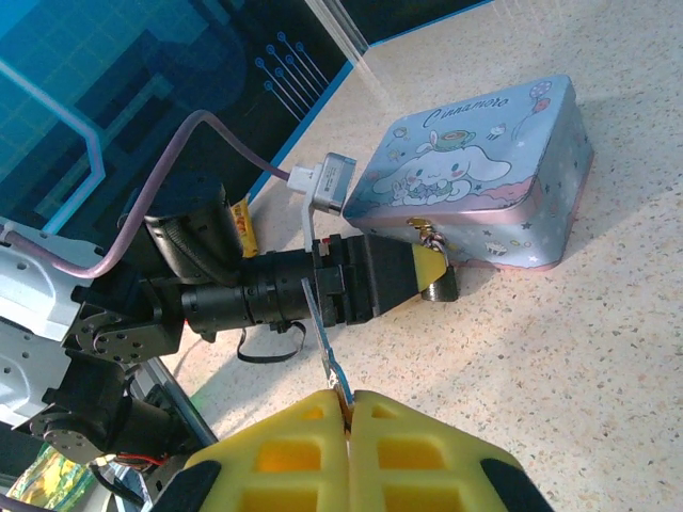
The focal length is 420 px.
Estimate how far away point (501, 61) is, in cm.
50.9
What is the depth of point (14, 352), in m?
0.338
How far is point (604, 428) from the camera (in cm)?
22.5
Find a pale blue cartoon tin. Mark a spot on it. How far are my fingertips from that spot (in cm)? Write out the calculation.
Where the fingertips would meet: at (349, 415), depth ≈ 9.3 cm
Pale blue cartoon tin: at (489, 168), depth ≈ 29.3 cm
Ahead = object depth - fingertip depth = 29.3 - 9.3 = 20.0 cm
Right of the fingertips ≈ 10.2 cm
Down from the fingertips ≈ -10.0 cm
Straight-line distance = sqrt(ahead^2 + right^2 + down^2) = sqrt(20.0^2 + 10.2^2 + (-10.0)^2) = 24.6 cm
